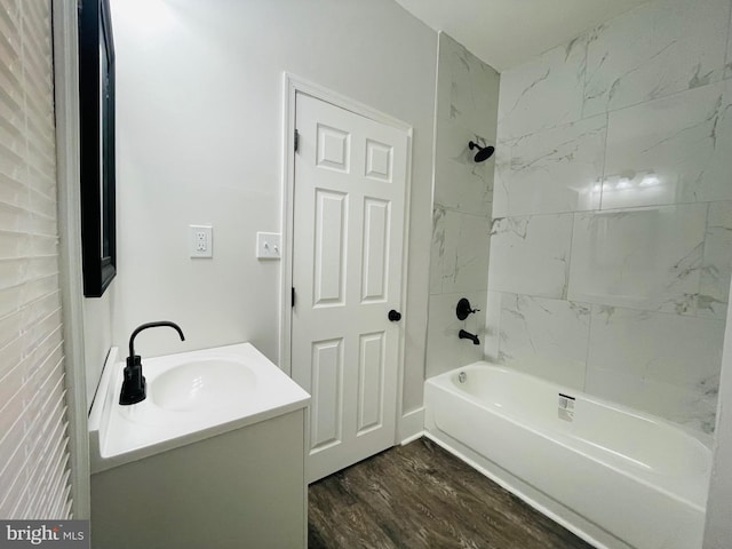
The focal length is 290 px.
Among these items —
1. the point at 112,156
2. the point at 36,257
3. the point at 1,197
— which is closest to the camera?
the point at 1,197

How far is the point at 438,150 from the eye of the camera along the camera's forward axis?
6.38 feet

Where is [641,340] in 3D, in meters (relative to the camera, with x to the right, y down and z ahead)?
(1.58, 0.38, 1.67)

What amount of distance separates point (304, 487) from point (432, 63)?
7.66ft

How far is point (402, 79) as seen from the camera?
5.71ft

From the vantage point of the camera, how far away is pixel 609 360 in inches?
69.9

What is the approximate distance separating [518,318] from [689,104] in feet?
4.92

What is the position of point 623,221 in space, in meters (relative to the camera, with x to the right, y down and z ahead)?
(1.53, -0.31, 1.71)

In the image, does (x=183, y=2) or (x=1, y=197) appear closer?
(x=1, y=197)

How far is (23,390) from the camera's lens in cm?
37

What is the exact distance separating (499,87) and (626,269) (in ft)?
5.31

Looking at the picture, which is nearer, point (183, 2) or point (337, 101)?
point (183, 2)

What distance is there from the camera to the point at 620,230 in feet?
5.67

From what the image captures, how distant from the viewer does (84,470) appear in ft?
1.88

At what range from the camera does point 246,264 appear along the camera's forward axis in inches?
52.4

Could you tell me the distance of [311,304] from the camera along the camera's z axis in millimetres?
1521

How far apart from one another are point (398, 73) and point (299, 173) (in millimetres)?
924

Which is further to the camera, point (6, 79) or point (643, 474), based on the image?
point (643, 474)

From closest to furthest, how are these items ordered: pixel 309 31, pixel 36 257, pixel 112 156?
1. pixel 36 257
2. pixel 112 156
3. pixel 309 31

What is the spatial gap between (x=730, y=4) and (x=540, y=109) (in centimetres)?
85

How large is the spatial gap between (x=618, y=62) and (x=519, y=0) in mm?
698

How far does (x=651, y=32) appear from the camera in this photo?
1606 mm

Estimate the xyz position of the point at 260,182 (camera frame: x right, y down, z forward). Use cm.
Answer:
(-49, -42, 133)
